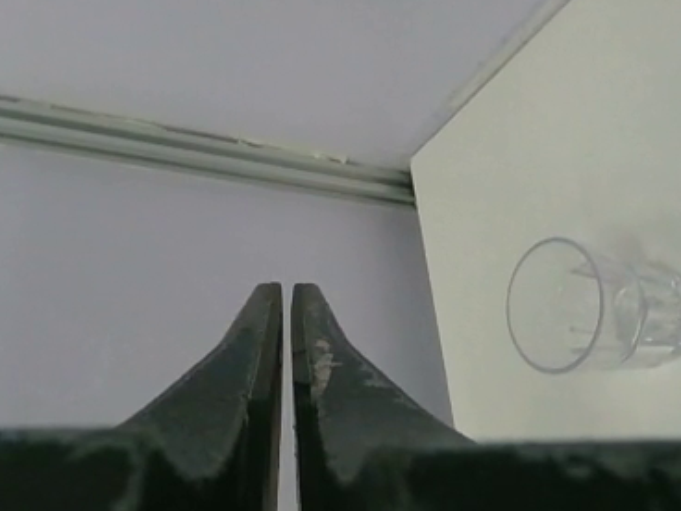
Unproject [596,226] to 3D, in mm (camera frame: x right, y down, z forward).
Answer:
(188, -22, 544)

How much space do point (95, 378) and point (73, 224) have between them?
141mm

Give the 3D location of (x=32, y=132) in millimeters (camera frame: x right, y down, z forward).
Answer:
(-282, -112, 637)

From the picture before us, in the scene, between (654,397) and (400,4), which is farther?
(400,4)

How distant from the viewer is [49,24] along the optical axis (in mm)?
558

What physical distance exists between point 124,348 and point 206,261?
11.6cm

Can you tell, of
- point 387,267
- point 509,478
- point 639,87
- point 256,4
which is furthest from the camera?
point 387,267

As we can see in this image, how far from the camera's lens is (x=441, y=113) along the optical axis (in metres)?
0.725

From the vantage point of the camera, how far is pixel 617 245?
0.527m

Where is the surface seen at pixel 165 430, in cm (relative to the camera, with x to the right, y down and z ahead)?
(-1.9, 1.8, 7.7)

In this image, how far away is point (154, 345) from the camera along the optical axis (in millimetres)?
630

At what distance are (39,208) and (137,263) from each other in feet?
0.328

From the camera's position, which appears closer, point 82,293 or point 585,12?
point 585,12

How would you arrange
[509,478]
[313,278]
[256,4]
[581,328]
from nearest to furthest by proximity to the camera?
[509,478], [581,328], [256,4], [313,278]

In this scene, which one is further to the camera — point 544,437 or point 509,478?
point 544,437

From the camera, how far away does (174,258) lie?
26.46 inches

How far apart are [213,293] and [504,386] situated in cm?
27.1

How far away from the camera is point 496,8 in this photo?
1.963 feet

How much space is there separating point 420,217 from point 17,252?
39.4cm

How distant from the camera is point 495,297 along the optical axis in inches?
25.17

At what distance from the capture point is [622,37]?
0.537 meters

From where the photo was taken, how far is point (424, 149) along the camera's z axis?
76.5cm

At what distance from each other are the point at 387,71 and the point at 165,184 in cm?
24.0
